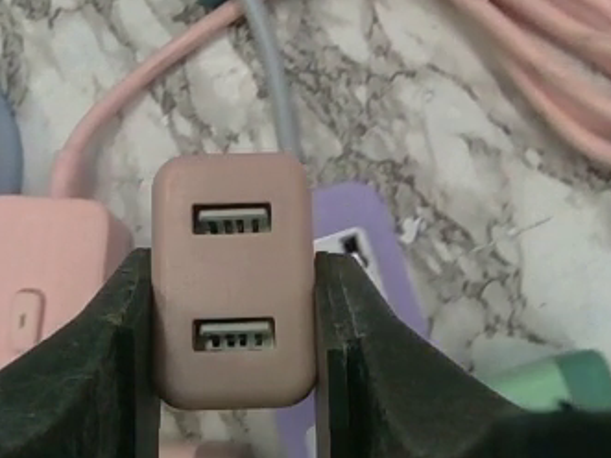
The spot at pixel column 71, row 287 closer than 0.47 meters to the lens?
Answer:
yes
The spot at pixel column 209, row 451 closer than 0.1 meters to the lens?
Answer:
no
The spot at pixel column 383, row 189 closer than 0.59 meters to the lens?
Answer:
yes
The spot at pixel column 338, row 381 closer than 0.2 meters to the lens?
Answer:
yes
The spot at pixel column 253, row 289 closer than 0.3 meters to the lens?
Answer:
yes
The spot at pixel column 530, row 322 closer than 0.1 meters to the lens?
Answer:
no
